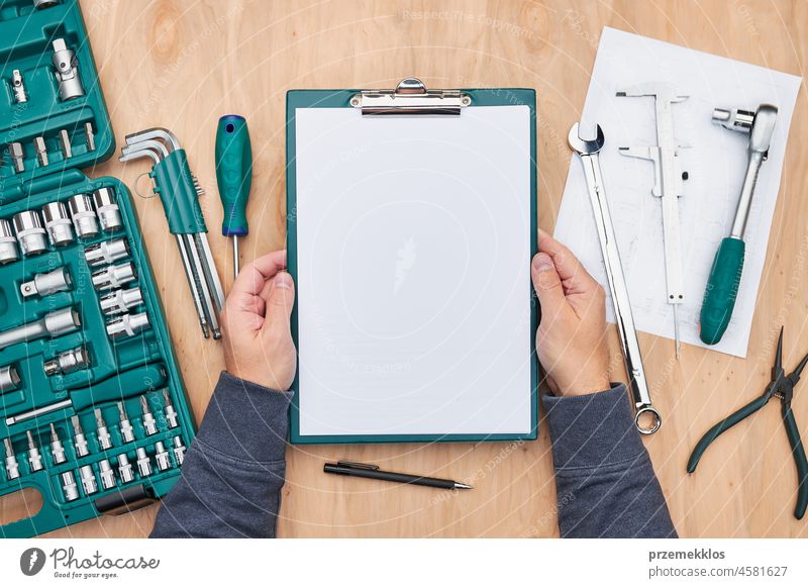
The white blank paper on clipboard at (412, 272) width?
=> Something like 0.22 metres.
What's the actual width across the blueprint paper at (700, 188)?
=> Best guess: 0.21 metres.
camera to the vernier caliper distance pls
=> Approximately 0.89 metres.
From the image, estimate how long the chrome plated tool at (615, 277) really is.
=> I make the chrome plated tool at (615, 277) about 0.31 metres.
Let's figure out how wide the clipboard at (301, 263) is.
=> About 0.23 metres, judging by the image.
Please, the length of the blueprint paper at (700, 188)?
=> Roughly 0.29 metres.
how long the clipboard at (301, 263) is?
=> Roughly 0.33 metres.
